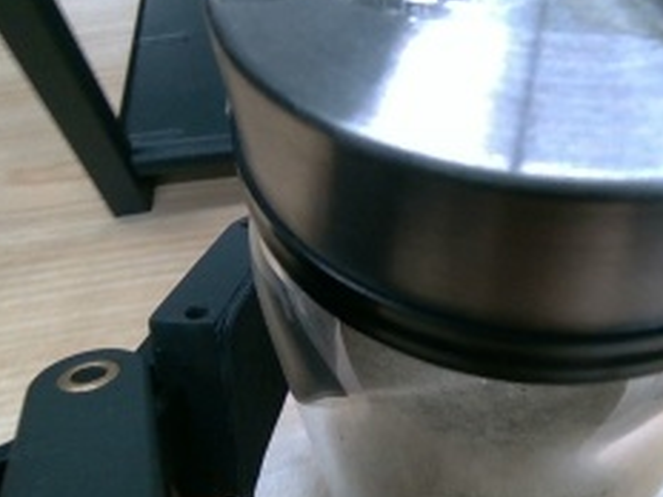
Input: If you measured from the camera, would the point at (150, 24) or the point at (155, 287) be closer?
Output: Out of the point at (150, 24) and the point at (155, 287), closest to the camera is the point at (155, 287).
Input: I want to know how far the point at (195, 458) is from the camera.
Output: The scene depth at the point at (195, 458) is 7.5 cm.
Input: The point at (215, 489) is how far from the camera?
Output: The distance between the lens and the point at (215, 489) is 7.5 cm.
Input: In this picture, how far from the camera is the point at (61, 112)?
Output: From where the picture was taken, the point at (61, 112) is about 15.0 cm away.
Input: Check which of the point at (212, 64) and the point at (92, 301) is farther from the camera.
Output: Of the pair the point at (212, 64) and the point at (92, 301), the one farther out is the point at (212, 64).
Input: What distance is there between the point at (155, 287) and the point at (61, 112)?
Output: distance from the point at (155, 287) to the point at (61, 112) is roughly 4.6 cm
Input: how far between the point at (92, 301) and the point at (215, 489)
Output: The actual distance between the point at (92, 301) and the point at (215, 489) is close to 10.1 cm.
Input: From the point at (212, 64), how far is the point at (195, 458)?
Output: The point at (195, 458) lies at a distance from the point at (212, 64) of about 15.0 cm.
